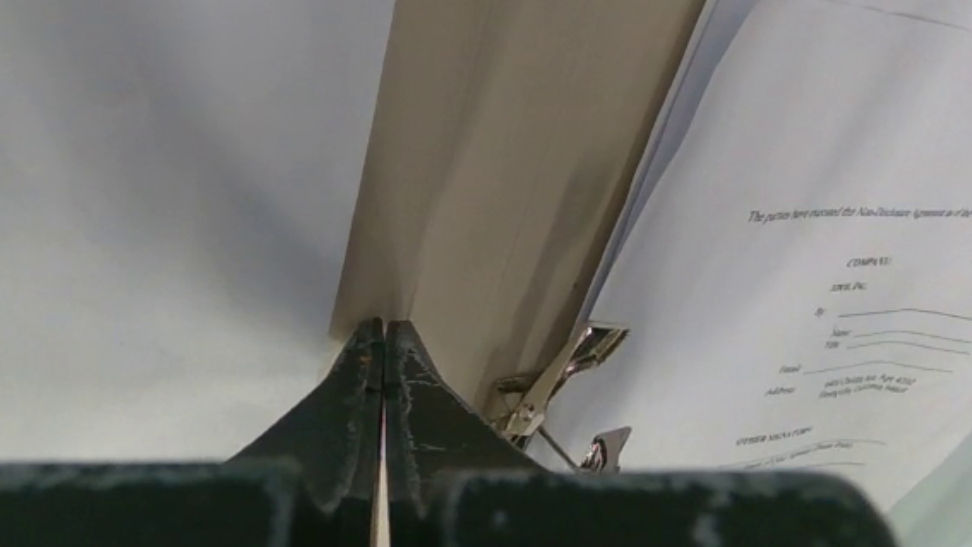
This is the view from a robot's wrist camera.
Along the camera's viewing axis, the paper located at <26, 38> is 9.5 cm out.
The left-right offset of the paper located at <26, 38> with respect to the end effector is 4.6 cm left.
